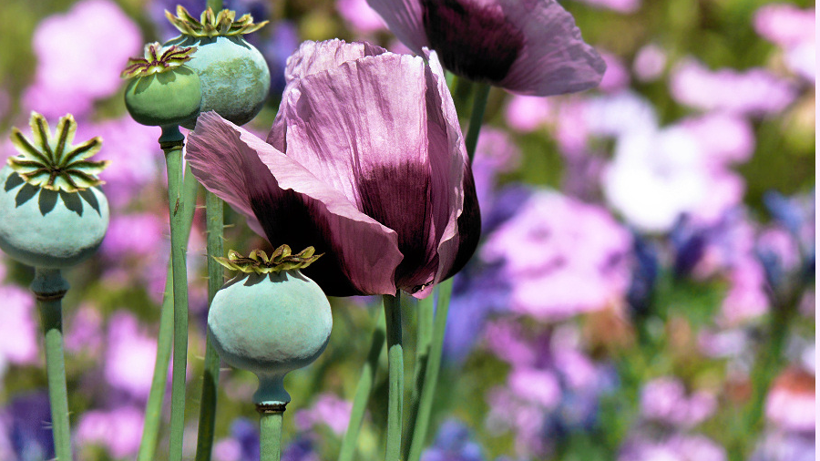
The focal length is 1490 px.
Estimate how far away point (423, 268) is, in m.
0.437
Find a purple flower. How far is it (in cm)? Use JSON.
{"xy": [353, 170], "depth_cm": 43.7}
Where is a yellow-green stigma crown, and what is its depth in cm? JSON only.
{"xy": [269, 261], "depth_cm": 40.2}
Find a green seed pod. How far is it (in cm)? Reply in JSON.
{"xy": [270, 319], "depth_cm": 39.6}
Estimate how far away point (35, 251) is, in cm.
43.7
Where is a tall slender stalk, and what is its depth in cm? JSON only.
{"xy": [446, 284], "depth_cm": 50.4}
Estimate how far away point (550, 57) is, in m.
0.500
